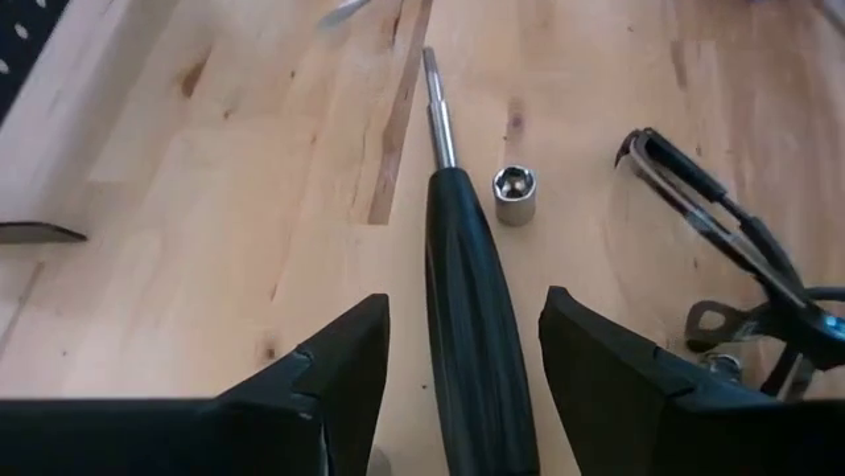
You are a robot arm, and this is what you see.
Quick sanity check: is the black-handled screwdriver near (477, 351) closer than 7 cm to the end effector tips? Answer yes or no. yes
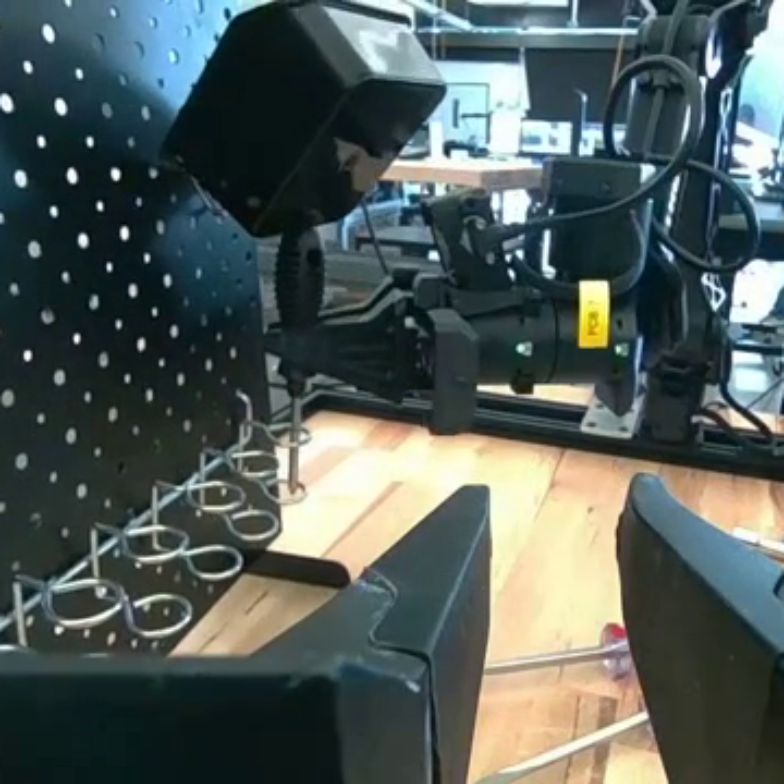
Quick sanity check: is the silver shaft near (608, 732) closer than 60 cm to the end effector tips? Answer yes or no. yes
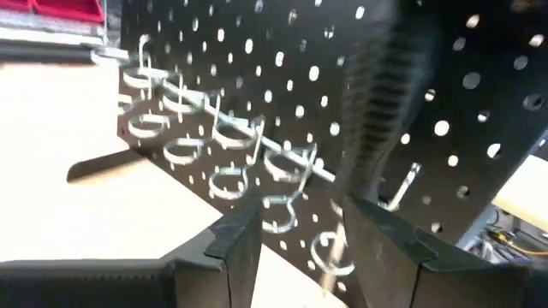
Quick sanity check: is the peg board near (303, 32) closer than 5 cm to the end effector tips? Answer yes or no. no
